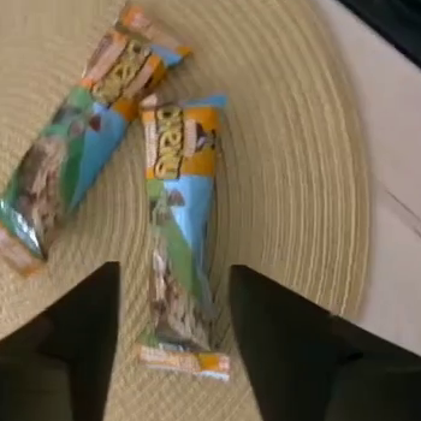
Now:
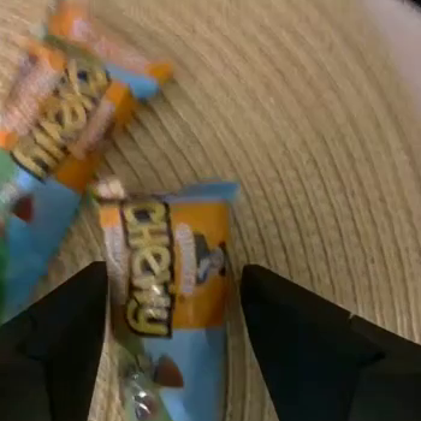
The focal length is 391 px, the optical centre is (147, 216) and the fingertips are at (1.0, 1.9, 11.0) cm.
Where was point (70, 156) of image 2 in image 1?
[123, 96]
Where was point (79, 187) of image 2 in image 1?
[128, 115]
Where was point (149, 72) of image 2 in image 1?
[177, 51]
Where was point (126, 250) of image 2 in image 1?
[157, 135]
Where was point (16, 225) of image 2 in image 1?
[89, 132]
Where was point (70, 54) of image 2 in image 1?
[130, 36]
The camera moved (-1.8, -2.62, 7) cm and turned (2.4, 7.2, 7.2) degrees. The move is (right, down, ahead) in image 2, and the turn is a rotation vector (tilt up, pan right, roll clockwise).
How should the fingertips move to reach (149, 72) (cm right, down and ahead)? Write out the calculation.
Match in image 1: (177, 51)
Lens distortion: small
Corrected for the turn = (177, 51) rotated by (-2.4, -7.2, -7.2) degrees = (108, 70)
Parallax in x = 108 - 149 = -41 px
Pixels from centre = 108 - 147 = -39 px
Depth = (focal length * move right - pixels from centre * move ahead) / parallax = (391 * (-1.8) - (-39) * 7) / (-41) = (-703.8 - (-273)) / (-41) = -430.8 / (-41) = 10.5 cm
Right of the camera = (x - centre x) * depth / focal length = (149 - 147) * 10.5 / 391 = 0.1 cm
Down from the camera = (y - centre y) * depth / focal length = (72 - 216) * 10.5 / 391 = -3.9 cm
Offset = (right, down, depth) - fingertips = (0.1, -3.9, 10.5) - (1.0, 1.9, 11.0) = (-0.9, -5.8, -0.5) cm
If I closed now, would that point be between the fingertips? no
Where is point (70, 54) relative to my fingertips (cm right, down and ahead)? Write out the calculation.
Match in image 1: (130, 36)
Lens distortion: small, but the point shifts too little to triangulate reliably
Estimated depth: about 10.4 cm
Right of the camera = (x - centre x) * depth / focal length = (70 - 147) * 10.4 / 391 = -2.0 cm
Down from the camera = (y - centre y) * depth / focal length = (54 - 216) * 10.4 / 391 = -4.3 cm
Offset = (right, down, depth) - fingertips = (-2.0, -4.3, 10.4) - (1.0, 1.9, 11.0) = (-3.0, -6.2, -0.6) cm
If I closed now, would that point be between the fingertips? no
